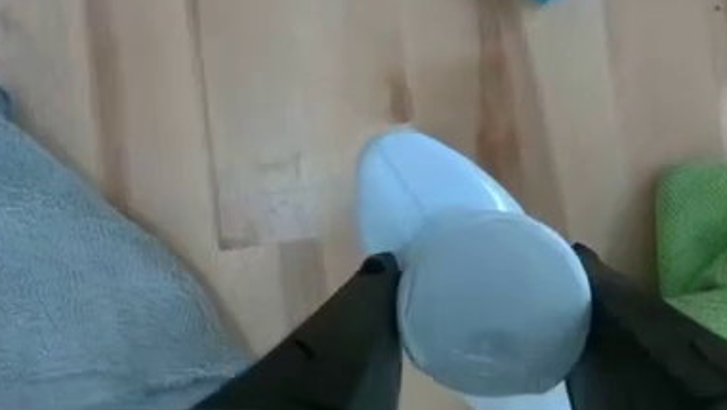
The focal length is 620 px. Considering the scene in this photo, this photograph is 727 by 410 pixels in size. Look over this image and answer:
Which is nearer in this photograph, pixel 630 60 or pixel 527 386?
pixel 527 386

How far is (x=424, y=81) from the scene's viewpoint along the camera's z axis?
0.265 m

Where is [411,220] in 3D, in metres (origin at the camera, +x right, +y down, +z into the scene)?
(0.009, 0.003, 0.112)

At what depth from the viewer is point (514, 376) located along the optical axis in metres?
0.086

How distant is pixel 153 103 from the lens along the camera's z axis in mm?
274

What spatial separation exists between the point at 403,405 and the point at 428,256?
0.196m

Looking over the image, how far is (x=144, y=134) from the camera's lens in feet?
0.901

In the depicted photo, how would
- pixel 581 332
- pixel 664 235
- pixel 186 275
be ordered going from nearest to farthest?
pixel 581 332
pixel 664 235
pixel 186 275

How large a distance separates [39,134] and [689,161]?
282 mm

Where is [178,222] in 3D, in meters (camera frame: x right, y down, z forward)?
(-0.078, 0.007, 0.274)

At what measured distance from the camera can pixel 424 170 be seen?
0.115 m

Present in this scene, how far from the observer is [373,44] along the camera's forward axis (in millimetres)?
267

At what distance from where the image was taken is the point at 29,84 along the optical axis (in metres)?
0.278

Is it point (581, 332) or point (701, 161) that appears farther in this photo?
point (701, 161)

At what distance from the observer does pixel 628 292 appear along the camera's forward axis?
0.275ft

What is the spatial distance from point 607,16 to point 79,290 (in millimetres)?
248

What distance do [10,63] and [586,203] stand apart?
255 millimetres

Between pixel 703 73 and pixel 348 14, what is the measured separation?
0.519ft

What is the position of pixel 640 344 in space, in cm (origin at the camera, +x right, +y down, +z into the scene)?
(3.2, 1.6, 6.8)

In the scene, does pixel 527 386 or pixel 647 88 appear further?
pixel 647 88

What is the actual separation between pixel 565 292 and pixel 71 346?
9.08 inches

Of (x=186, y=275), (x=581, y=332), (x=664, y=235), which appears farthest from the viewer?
(x=186, y=275)

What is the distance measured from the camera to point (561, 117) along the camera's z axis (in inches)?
10.28
